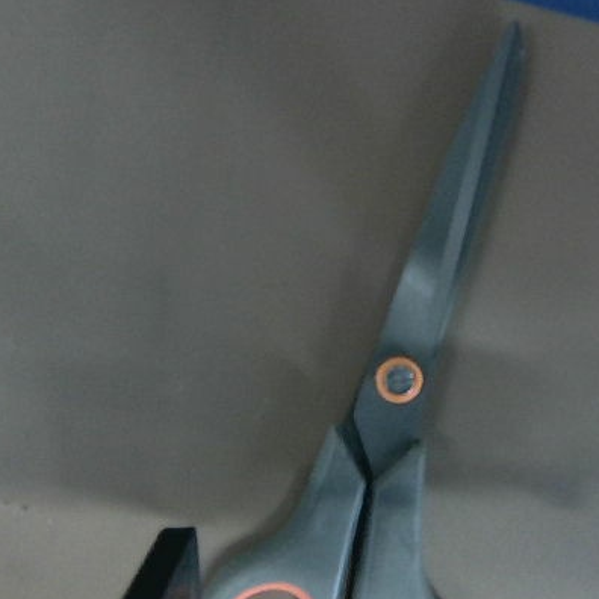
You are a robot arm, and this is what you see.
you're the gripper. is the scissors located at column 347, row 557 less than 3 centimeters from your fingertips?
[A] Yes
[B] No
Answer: A
